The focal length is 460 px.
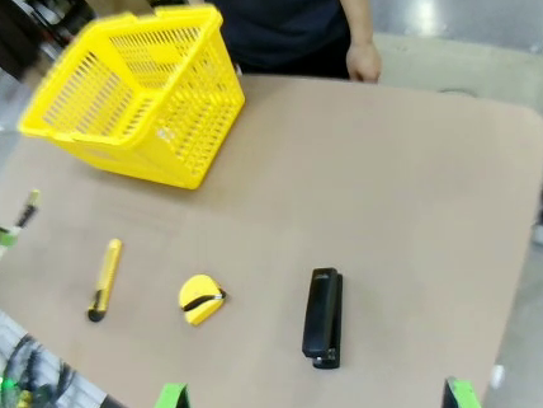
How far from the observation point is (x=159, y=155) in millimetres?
633

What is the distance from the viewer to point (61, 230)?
85.7cm

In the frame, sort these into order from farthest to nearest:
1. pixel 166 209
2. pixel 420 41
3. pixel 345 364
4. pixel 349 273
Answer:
pixel 420 41 → pixel 166 209 → pixel 349 273 → pixel 345 364

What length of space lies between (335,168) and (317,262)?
5.66 inches

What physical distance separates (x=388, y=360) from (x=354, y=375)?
1.75 inches

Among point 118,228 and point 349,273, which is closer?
point 349,273

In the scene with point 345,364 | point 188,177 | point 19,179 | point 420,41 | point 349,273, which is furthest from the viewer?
point 420,41

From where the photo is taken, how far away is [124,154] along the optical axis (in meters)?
0.645

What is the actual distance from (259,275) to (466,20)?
1850 millimetres

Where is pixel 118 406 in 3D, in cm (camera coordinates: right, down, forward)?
(-29.2, 36.6, 76.8)

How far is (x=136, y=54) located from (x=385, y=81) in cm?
133.0

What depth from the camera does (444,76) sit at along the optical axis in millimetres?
1801

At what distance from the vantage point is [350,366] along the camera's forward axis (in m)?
0.512

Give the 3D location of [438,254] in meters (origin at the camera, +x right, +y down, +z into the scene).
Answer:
(0.203, 0.060, 0.534)

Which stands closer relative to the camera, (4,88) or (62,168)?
(62,168)

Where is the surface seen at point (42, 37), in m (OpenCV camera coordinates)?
(-1.258, -0.928, 2.208)

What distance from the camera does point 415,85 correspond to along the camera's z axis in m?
1.835

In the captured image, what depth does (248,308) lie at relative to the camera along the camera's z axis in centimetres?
60.6

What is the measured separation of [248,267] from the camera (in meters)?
0.635

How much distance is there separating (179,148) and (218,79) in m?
0.123

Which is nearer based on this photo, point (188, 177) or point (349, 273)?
point (349, 273)

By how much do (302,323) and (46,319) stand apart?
501mm

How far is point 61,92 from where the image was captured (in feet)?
2.635
